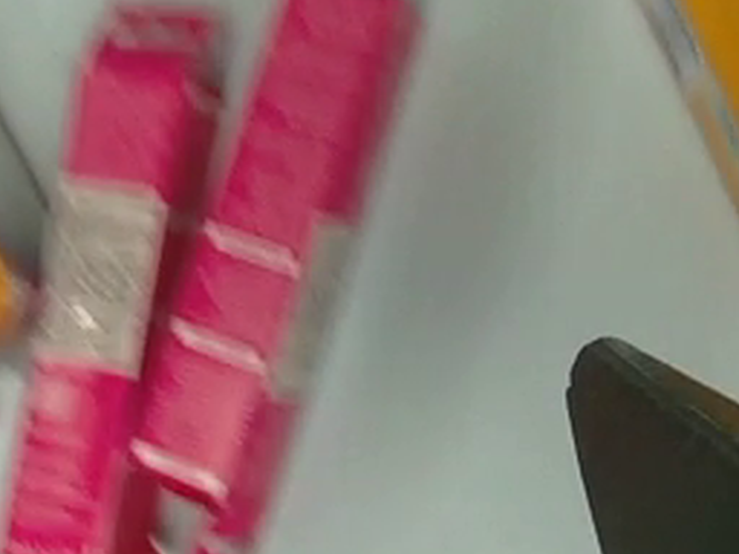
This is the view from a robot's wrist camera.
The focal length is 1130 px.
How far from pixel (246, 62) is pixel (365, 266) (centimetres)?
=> approx. 7.8 centimetres
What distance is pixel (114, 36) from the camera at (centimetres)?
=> approx. 34.9 centimetres
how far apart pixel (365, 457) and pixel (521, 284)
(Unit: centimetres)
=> approx. 7.2 centimetres
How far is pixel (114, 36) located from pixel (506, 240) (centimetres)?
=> approx. 13.8 centimetres
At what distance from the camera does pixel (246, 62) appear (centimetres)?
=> approx. 36.4 centimetres
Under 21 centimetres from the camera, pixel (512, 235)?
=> no
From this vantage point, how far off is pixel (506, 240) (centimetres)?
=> approx. 34.7 centimetres
